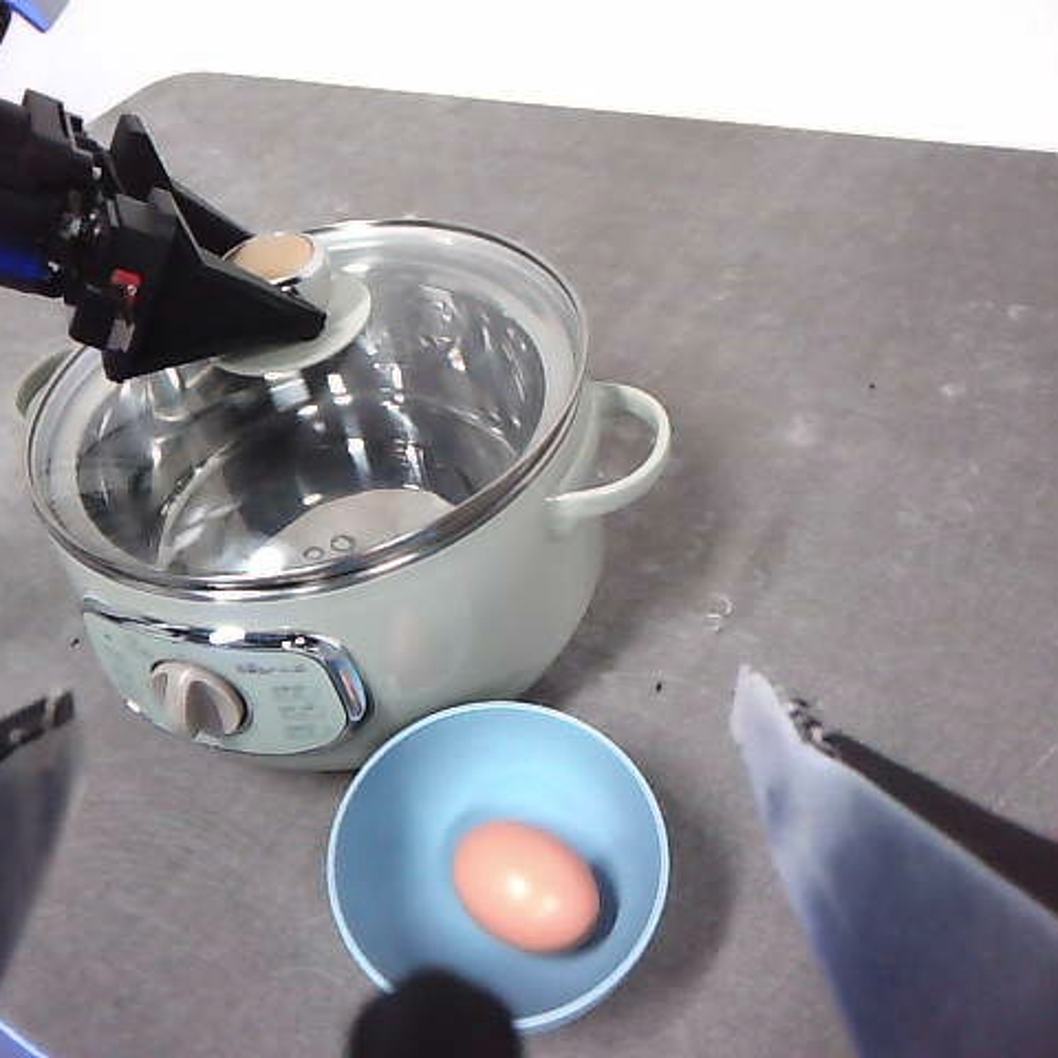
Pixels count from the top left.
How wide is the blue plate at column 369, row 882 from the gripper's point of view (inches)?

4.8 inches.

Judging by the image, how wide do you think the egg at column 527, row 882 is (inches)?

2.2 inches.

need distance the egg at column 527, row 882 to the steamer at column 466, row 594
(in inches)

4.2 inches.

